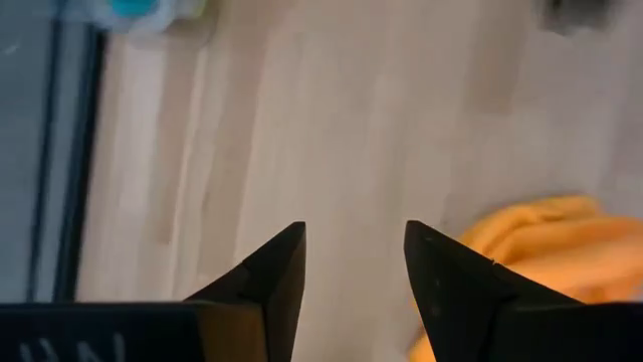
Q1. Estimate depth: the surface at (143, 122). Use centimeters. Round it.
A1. Looking through the camera, the surface at (143, 122) is about 43 centimeters away.

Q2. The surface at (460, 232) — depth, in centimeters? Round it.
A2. The camera sees the surface at (460, 232) at a depth of 34 centimeters.

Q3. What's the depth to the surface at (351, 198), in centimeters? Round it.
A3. The depth of the surface at (351, 198) is 37 centimeters.

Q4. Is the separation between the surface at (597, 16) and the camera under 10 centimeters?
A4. No

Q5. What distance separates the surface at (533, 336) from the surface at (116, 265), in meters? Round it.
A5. distance from the surface at (533, 336) to the surface at (116, 265) is roughly 0.51 meters

